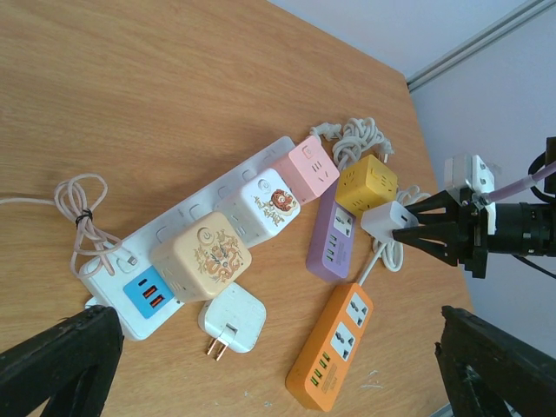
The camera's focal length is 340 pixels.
> If the frame were rotated by one half-turn, where would the purple power strip at (328, 258) sit relative to the tan cube adapter at (203, 260), right or left?
left
> Which way would a fan aimed from the purple power strip at (328, 258) at the tan cube adapter at (203, 260) push the air, left or right as seen by the camera?
left
